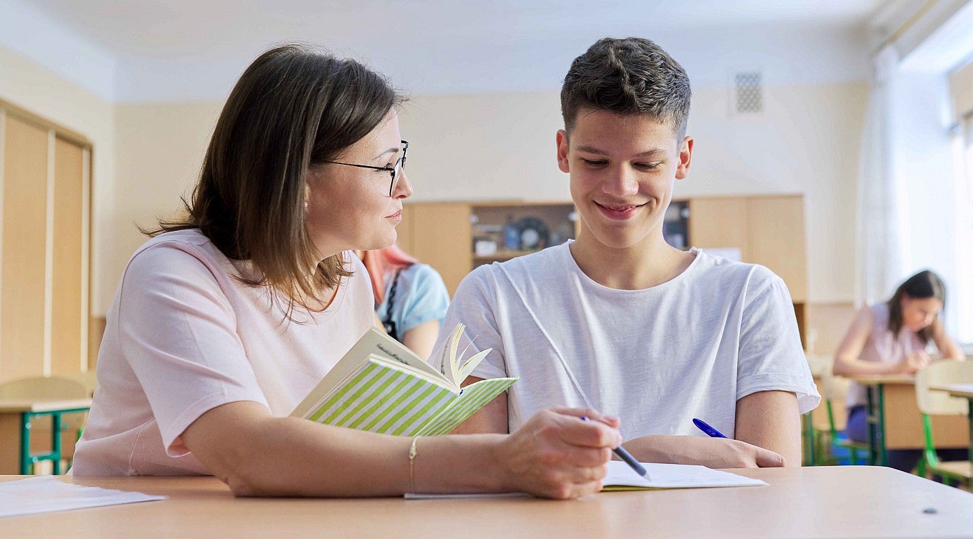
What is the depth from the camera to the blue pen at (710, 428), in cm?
130.6
